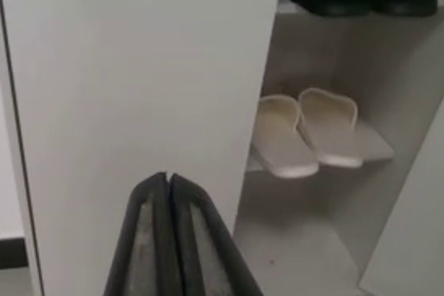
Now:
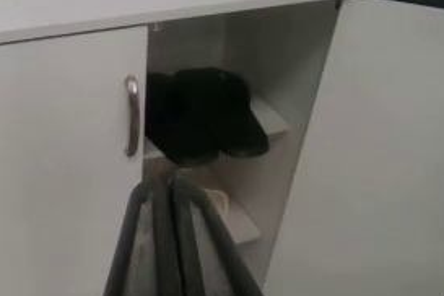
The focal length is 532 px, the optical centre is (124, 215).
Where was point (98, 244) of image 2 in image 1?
[212, 97]
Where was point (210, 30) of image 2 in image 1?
out of view
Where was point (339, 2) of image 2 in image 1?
out of view
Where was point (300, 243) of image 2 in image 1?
out of view
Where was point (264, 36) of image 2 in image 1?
out of view
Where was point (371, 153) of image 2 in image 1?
out of view
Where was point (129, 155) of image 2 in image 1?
out of view
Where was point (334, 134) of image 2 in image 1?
out of view
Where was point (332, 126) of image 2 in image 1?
out of view
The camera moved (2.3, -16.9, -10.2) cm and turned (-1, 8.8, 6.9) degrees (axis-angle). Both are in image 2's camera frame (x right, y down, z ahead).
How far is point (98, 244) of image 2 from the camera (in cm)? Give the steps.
Same point in image 1: (212, 97)
Lens distortion: small
Without the rotation = (212, 97) rotated by (1, -8.8, -6.9) degrees = (115, 84)
Disparity in y = 84 − 244 = -160 px
Pixels from centre = 84 − 215 = -131 px
Depth = (focal length × move down − pixels from centre × move ahead) / disparity = (532 × (-16.9) − (-131) × (-10.2)) / (-160) = (-8990.8 − 1336.2) / (-160) = -10327 / (-160) = 64.5 cm
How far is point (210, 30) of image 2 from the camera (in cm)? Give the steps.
Same point in image 1: out of view, so can't triangulate
Depth ≈ 83.7 cm
